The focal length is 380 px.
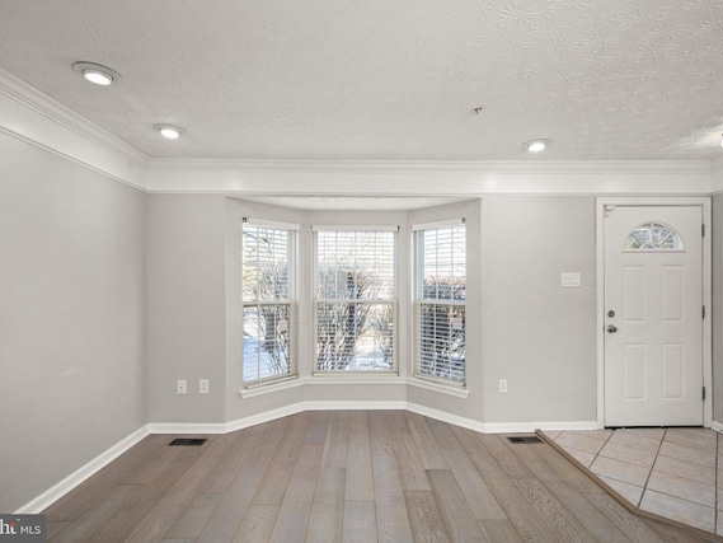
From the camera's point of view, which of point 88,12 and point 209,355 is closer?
point 88,12

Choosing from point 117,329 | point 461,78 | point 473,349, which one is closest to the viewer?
point 461,78

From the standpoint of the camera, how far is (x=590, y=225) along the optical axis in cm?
352

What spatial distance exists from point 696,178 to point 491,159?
6.45 feet

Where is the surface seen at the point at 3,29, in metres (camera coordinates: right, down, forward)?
(-1.57, -1.06, 1.66)

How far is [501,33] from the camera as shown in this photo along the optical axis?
1639 mm

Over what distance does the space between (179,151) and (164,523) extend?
2.72 meters

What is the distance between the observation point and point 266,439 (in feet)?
11.0

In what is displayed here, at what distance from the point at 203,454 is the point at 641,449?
358cm

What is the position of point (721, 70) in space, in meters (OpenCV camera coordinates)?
(1.85, -1.03, 1.92)

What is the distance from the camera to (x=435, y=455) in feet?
9.85

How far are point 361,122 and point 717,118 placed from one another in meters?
2.38

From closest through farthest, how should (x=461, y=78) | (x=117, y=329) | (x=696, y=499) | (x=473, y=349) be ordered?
(x=461, y=78)
(x=696, y=499)
(x=117, y=329)
(x=473, y=349)

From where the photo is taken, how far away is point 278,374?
400 cm

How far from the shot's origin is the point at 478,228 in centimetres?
358

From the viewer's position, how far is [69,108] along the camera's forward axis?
243cm

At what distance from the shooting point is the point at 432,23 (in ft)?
5.19

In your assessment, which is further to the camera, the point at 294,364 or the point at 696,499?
the point at 294,364

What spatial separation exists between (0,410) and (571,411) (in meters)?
4.23

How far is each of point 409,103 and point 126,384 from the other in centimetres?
314

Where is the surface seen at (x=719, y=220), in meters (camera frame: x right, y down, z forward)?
(3.30, -0.47, 3.42)

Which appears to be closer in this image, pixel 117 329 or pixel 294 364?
pixel 117 329

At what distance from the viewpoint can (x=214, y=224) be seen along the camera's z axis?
3508 mm
